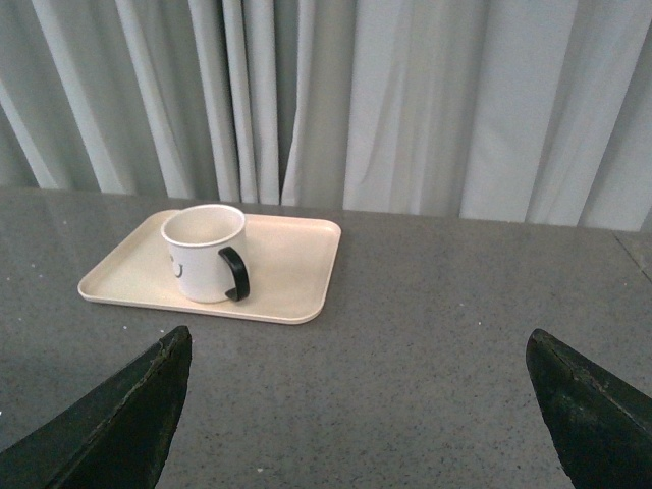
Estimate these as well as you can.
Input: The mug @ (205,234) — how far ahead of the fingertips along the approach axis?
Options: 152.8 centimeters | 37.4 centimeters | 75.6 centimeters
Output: 37.4 centimeters
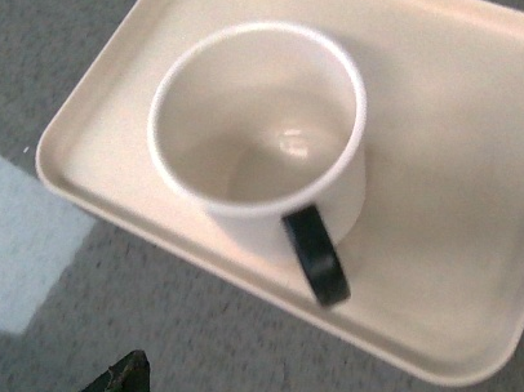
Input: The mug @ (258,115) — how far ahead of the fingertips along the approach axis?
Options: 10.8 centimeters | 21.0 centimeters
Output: 21.0 centimeters
